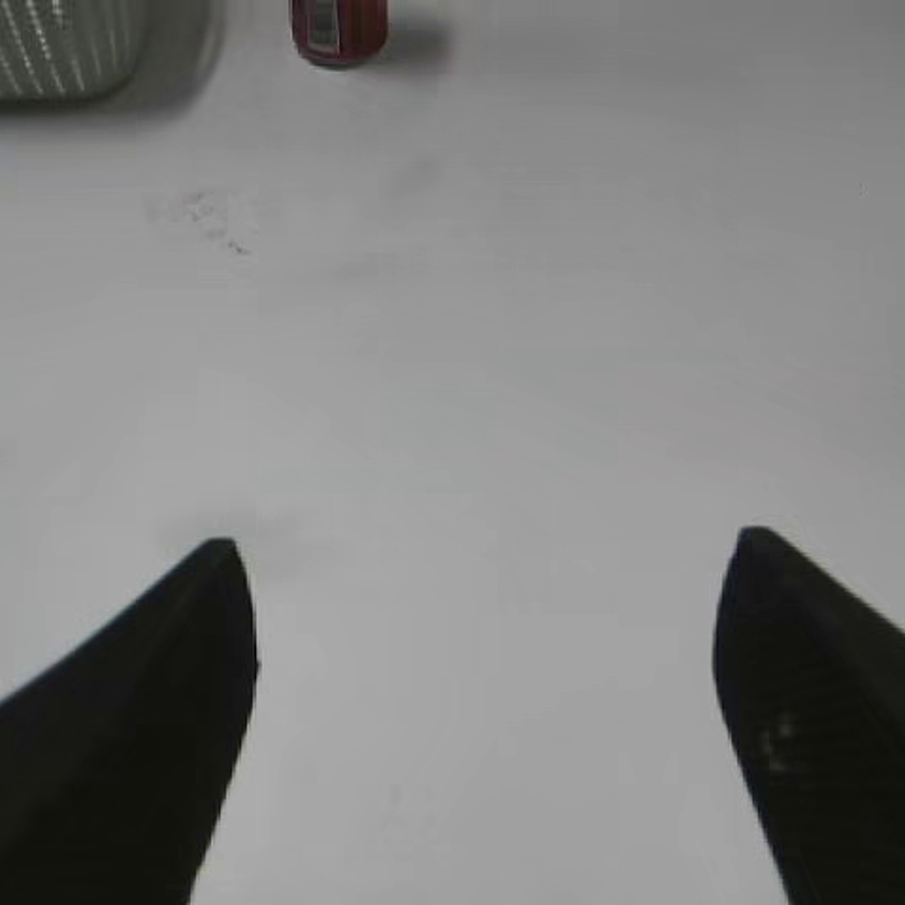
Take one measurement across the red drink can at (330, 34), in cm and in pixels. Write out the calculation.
Real size ≈ 5.2 cm
Endpoints: (293, 34), (387, 34)
Apparent size = 387 - 293 = 94 px
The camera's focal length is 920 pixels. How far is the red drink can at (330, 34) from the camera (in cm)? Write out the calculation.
Distance from the camera = focal length * real size / apparent size = 920 * 5.2 / 94 = 50.9 cm
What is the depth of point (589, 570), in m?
0.356
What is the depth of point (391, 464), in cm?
37.8
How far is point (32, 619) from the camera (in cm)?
33.0
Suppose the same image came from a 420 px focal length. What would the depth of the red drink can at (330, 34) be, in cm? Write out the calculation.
Distance from the camera = focal length * real size / apparent size = 420 * 5.2 / 94 = 23.2 cm
